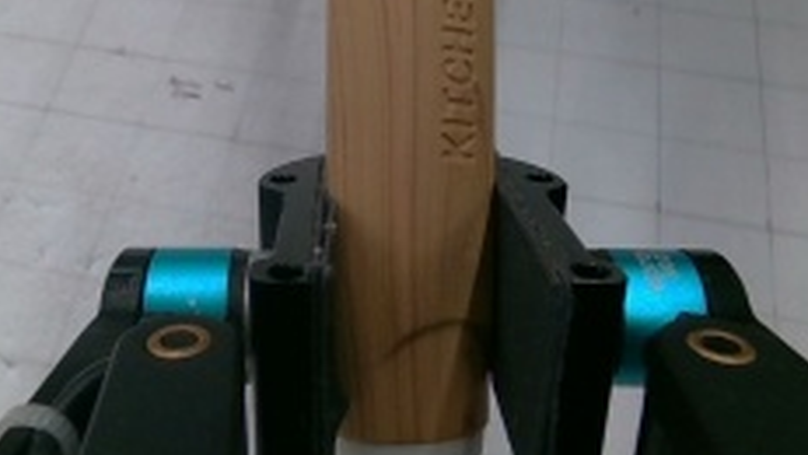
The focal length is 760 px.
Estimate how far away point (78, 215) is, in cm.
17.0
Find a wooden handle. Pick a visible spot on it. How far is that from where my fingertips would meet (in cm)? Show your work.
Where the fingertips would meet: pixel (397, 234), depth: about 11.4 cm
Wooden handle: pixel (410, 159), depth: about 9.0 cm
Ahead = object depth - fingertip depth = 9.0 - 11.4 = -2.4 cm
Right of the fingertips: about 0.0 cm
Down from the fingertips: about -1.0 cm
Total distance = sqrt(ahead^2 + right^2 + down^2) = sqrt((-2.4)^2 + 0.0^2 + (-1.0)^2) = 2.6 cm
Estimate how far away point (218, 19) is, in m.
0.195
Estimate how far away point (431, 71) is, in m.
0.090
